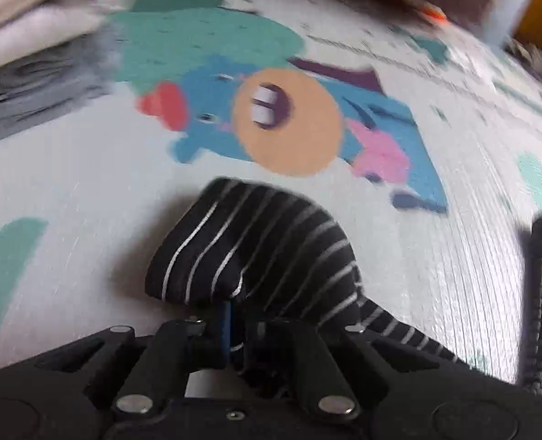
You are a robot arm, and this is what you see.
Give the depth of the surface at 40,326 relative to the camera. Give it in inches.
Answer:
6
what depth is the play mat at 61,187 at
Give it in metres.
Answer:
0.21
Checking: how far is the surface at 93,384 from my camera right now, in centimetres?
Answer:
6
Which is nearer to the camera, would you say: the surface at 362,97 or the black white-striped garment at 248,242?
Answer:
black white-striped garment at 248,242
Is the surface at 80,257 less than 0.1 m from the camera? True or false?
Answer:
False
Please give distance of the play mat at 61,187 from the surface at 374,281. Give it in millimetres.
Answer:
225
